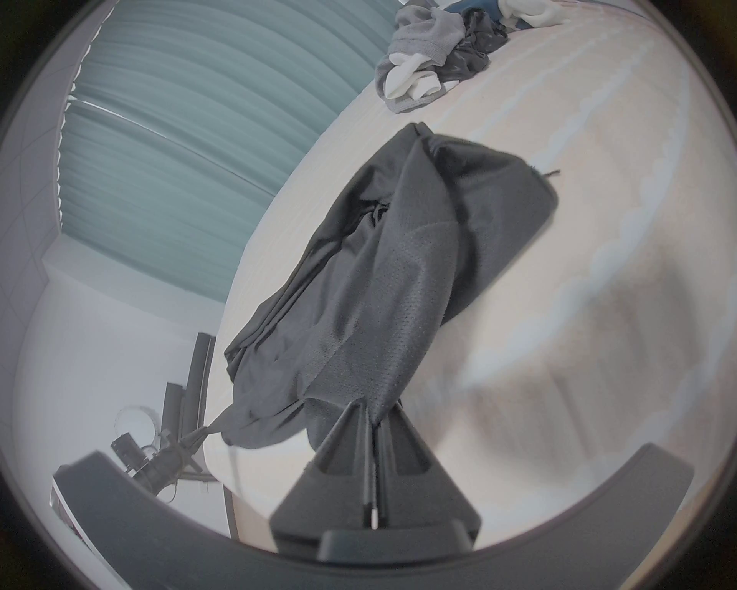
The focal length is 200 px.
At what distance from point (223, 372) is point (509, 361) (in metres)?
0.737

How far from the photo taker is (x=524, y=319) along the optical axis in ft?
0.273

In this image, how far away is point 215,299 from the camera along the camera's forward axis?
2173 millimetres

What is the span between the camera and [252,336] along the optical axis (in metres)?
0.317

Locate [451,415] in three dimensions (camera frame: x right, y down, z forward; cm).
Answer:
(4.5, 6.5, 9.3)

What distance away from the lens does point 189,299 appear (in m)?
1.907

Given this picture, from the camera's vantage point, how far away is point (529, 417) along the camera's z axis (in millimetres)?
66

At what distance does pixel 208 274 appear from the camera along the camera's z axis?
73.50 inches

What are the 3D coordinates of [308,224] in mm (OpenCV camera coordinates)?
(-113, -133, 359)

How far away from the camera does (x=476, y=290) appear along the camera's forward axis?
0.106m

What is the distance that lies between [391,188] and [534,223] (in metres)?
0.102

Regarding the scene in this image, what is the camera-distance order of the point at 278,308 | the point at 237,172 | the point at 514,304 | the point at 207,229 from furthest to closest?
the point at 207,229, the point at 237,172, the point at 278,308, the point at 514,304

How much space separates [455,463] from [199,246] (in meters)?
2.347

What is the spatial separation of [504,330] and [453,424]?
0.184 ft

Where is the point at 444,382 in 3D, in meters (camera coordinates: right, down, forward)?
(0.043, 0.049, 0.103)

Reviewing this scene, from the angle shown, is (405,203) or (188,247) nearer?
(405,203)

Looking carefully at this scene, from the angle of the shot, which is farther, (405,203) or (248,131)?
(248,131)

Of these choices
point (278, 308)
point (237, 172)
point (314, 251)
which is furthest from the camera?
point (237, 172)

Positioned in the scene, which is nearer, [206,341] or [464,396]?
[464,396]

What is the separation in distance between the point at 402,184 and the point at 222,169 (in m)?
1.776

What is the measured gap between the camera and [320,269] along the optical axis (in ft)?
0.776

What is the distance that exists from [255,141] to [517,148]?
1654mm

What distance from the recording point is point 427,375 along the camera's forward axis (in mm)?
111
